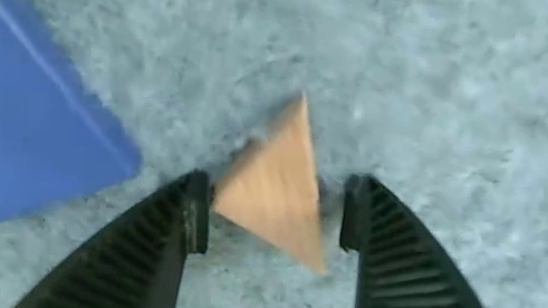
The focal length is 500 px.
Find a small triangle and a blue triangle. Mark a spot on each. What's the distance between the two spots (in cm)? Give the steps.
Small triangle: at (268, 193), depth ≈ 11.1 cm
Blue triangle: at (50, 145), depth ≈ 10.7 cm
Gap in the image plane ≈ 4.8 cm
Depth gap = 11.1 - 10.7 = 0.4 cm
Straight-line distance = √(gap in the image plane² + depth gap²) = √(4.8² + 0.4²) = 4.8 cm
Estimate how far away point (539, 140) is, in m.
0.109
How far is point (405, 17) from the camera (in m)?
0.095
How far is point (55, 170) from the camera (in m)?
0.111
